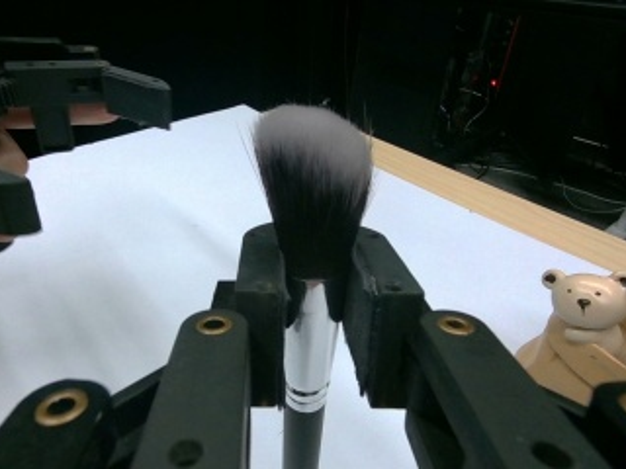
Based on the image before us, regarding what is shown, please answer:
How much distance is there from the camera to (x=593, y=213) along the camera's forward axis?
1660 mm

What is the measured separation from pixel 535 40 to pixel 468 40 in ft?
0.826

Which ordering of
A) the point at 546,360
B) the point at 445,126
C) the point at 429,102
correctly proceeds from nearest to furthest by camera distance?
the point at 546,360, the point at 429,102, the point at 445,126

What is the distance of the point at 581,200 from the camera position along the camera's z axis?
173.5 centimetres

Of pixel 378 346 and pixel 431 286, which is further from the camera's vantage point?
pixel 431 286

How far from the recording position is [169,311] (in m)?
0.306

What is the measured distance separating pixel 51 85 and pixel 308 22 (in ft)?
4.624

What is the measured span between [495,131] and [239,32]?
126.6 centimetres

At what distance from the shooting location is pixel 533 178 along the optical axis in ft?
6.136

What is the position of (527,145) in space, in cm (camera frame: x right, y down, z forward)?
(92.6, -38.8, 193.2)

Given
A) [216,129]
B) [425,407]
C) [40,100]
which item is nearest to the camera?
[425,407]

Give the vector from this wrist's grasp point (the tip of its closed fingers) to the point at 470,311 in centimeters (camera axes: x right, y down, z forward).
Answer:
(11.6, 5.0, 21.1)

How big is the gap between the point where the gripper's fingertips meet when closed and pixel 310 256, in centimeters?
3.6

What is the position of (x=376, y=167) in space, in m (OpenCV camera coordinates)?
(0.079, -0.085, 0.547)

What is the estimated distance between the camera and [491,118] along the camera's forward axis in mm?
1999

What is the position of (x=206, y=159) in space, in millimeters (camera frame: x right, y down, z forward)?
(-131, -92, 510)

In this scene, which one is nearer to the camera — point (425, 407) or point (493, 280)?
point (425, 407)

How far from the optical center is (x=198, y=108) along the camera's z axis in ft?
4.582

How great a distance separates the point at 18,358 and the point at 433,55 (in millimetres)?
1565

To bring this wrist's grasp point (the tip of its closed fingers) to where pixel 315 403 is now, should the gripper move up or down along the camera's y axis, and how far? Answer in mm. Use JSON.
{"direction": "down", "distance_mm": 34}

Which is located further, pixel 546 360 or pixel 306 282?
pixel 546 360

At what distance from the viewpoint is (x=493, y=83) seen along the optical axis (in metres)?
1.929

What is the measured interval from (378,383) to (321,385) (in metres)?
0.024

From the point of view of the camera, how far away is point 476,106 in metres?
1.936

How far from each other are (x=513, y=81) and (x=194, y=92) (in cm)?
136.6

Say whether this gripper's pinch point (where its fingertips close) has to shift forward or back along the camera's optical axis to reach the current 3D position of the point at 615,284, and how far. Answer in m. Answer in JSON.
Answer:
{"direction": "forward", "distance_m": 0.084}

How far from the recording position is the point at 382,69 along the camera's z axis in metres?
1.582
